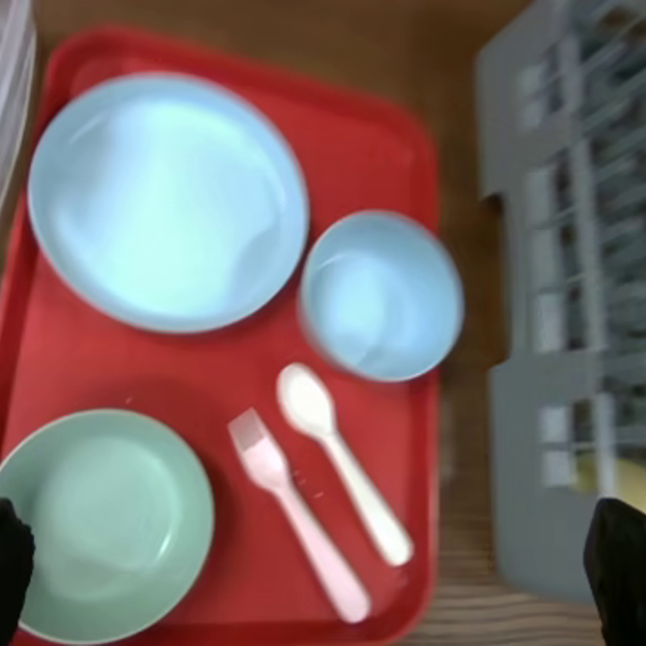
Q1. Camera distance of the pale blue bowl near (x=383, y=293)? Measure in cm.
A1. 45

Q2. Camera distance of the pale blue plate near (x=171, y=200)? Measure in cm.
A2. 41

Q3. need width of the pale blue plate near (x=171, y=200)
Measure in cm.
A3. 18

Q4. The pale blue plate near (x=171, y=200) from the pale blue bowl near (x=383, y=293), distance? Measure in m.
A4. 0.17

